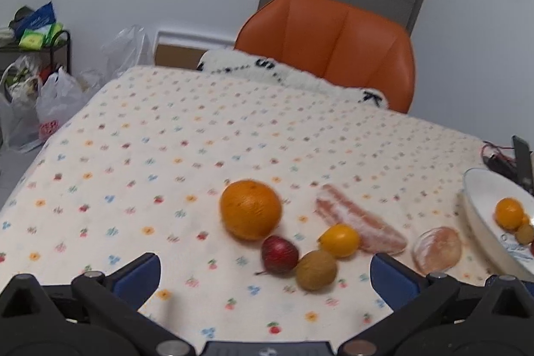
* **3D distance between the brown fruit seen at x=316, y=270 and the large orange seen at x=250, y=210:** 2 inches
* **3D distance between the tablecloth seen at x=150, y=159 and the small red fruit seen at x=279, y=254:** 6 inches
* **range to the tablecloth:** 10 inches
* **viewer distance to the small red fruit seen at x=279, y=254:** 8 inches
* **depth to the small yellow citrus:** 9 inches
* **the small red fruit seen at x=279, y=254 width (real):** 1 inch
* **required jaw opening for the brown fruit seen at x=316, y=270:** 1 inch
